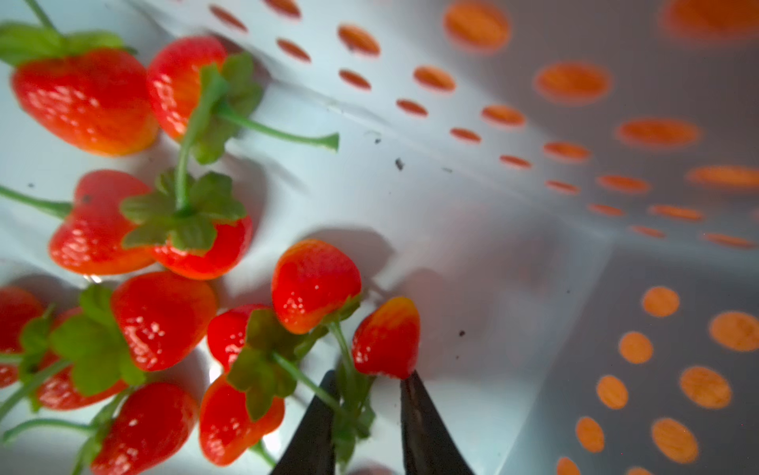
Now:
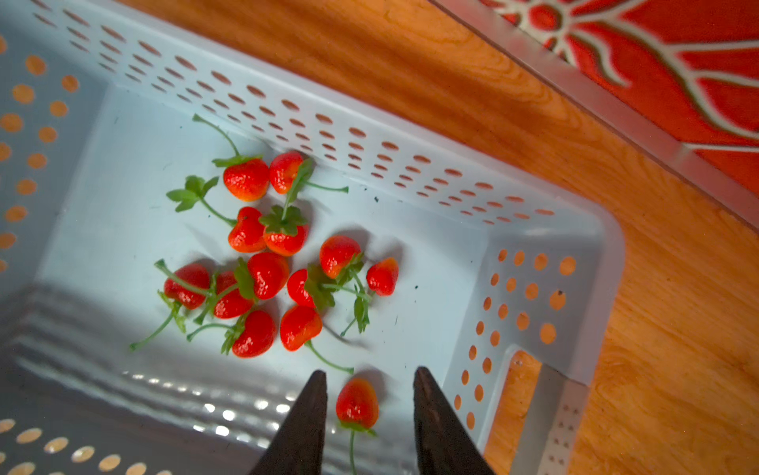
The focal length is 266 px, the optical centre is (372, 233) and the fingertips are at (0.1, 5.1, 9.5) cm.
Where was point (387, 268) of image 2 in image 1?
[399, 325]
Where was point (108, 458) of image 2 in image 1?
out of view
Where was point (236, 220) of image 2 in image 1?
[70, 203]
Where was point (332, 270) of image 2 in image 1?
[295, 322]
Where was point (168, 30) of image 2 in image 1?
out of view
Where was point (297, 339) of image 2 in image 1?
[232, 448]
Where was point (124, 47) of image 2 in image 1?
out of view
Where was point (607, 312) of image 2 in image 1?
out of view
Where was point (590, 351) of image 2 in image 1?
out of view
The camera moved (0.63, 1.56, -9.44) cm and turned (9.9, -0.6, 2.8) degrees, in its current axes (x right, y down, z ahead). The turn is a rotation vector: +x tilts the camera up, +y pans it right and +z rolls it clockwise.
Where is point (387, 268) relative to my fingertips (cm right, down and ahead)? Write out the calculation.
Match in image 1: (399, 325)
Lens distortion: small
Corrected for the turn = (399, 325) rotated by (-9.9, 0.6, -2.8) degrees = (410, 379)
Shift in y = 379 − 268 = 111 px
Pixels from centre = 379 − 233 = 146 px
Depth = (focal length × move down − pixels from centre × move ahead) ÷ shift = (266 × 1.56 − 146 × (-9.44)) ÷ 111 = (414.96 − (-1378.24)) ÷ 111 = 1793.2 ÷ 111 = 16.2 cm
Right of the camera = (x − centre x) × depth ÷ focal length = (387 − 372) × 16.2 ÷ 266 = 0.9 cm
Down from the camera = (y − centre y) × depth ÷ focal length = (268 − 233) × 16.2 ÷ 266 = 2.1 cm
Offset = (right, down, depth) − fingertips = (0.9, 2.1, 16.2) − (0.1, 5.1, 9.5) = (0.8, -3.0, 6.7) cm
Is that point where the fingertips would close? no
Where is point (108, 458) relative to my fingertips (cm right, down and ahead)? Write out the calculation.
Match in image 1: out of view, so can't triangulate
Estimated depth ≈ 15.0 cm
Right of the camera ≈ -14.9 cm
Down from the camera ≈ 11.9 cm
Offset = (right, down, depth) − fingertips = (-14.9, 11.9, 15.0) − (0.1, 5.1, 9.5) = (-15.0, 6.8, 5.5) cm
Is that point where the fingertips would close? no
